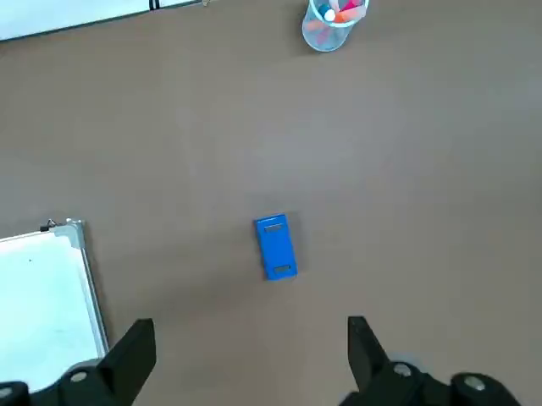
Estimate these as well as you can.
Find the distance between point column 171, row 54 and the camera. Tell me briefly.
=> 56.7 centimetres or so.
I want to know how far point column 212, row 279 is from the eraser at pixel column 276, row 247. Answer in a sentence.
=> That's roughly 13.3 centimetres.
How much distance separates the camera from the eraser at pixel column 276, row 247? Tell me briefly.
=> Roughly 55.8 centimetres from the viewpoint.
